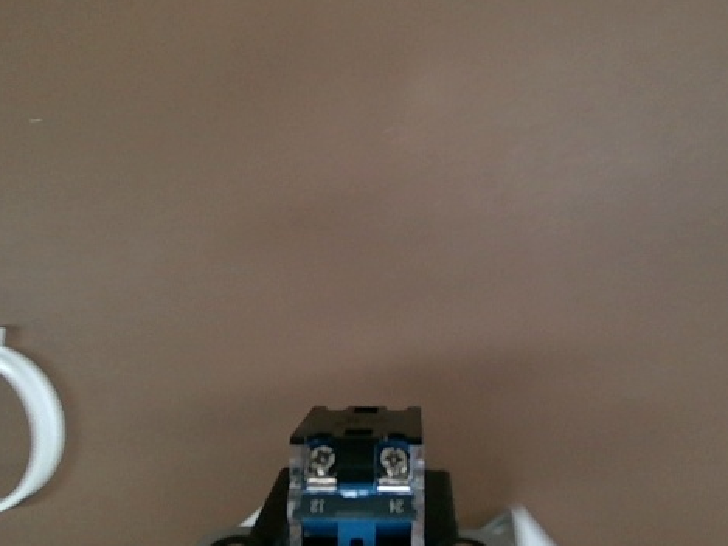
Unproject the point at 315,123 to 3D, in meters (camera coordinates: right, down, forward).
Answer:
(-0.040, -0.128, 0.523)

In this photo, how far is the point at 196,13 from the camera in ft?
1.780

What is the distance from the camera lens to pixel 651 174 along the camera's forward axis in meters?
0.467

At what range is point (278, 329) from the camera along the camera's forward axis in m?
0.535

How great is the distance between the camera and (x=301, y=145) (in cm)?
52.6

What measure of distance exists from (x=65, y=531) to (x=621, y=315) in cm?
54.9

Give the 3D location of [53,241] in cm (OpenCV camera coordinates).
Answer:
(-28.7, -2.9, 57.7)

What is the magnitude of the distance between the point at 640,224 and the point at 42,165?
0.533m

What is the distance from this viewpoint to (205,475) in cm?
55.3

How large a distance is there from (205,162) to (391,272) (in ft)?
0.633

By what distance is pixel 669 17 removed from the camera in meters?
0.461

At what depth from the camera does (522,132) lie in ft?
1.598

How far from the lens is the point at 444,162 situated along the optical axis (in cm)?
50.1

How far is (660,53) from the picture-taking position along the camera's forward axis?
463 millimetres

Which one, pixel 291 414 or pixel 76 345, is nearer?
pixel 291 414

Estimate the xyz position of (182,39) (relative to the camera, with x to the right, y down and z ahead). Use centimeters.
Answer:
(-15.9, -20.6, 54.6)

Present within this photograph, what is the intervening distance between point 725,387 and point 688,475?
0.258 feet

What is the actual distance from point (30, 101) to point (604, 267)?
0.536 metres

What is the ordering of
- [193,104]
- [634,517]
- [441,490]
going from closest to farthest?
[441,490]
[634,517]
[193,104]

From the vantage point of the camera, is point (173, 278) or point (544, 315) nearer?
point (544, 315)

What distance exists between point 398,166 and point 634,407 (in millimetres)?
279

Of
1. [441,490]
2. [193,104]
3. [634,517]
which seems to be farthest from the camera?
[193,104]

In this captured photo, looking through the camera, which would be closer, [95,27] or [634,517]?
[634,517]
